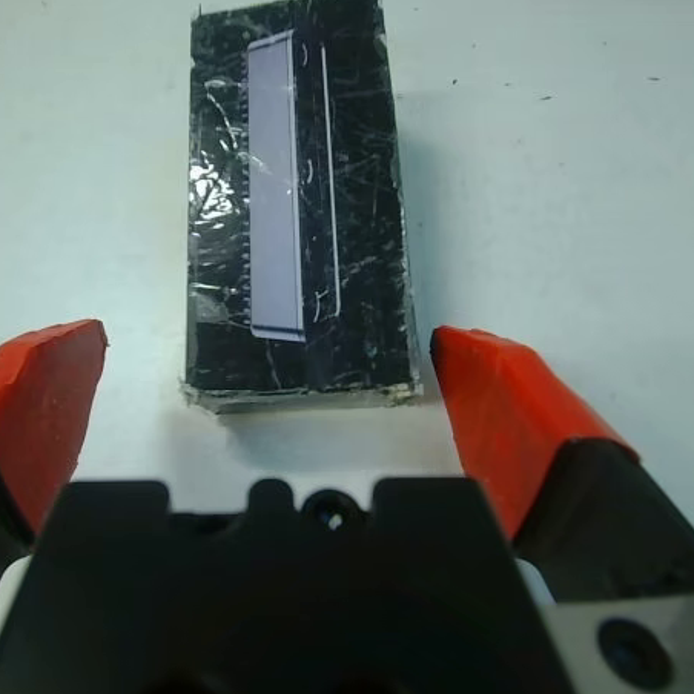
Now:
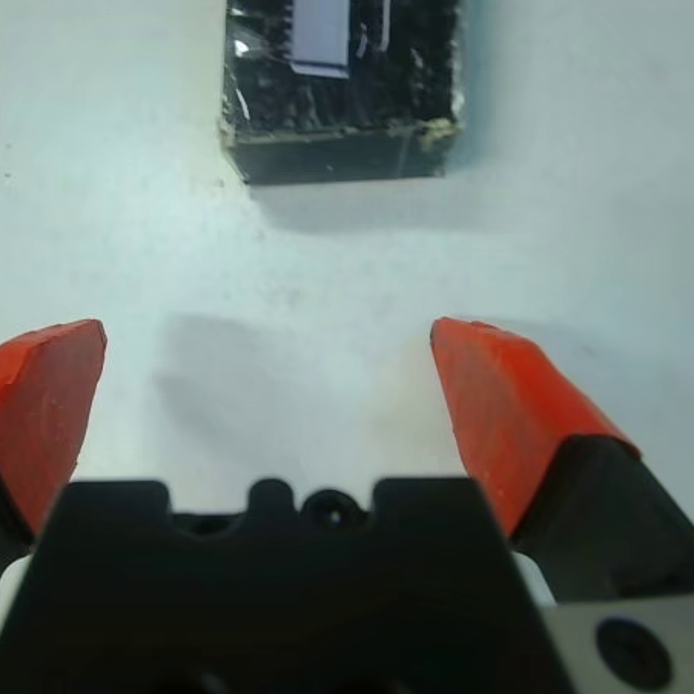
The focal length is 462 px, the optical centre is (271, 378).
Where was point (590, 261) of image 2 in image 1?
hidden
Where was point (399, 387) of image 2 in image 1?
hidden
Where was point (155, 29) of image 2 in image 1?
[138, 273]
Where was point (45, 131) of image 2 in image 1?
hidden
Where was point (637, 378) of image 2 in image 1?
hidden
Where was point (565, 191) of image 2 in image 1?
hidden
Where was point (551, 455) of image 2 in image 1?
on the gripper
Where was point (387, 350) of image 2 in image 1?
hidden
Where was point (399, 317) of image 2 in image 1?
hidden
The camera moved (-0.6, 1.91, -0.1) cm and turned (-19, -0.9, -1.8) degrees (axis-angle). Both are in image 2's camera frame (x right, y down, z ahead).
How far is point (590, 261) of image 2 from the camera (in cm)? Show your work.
Match in image 1: hidden, so can't triangulate
Depth ≈ 11.5 cm
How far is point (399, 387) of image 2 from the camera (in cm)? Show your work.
Match in image 1: hidden, so can't triangulate
Depth ≈ 12.2 cm
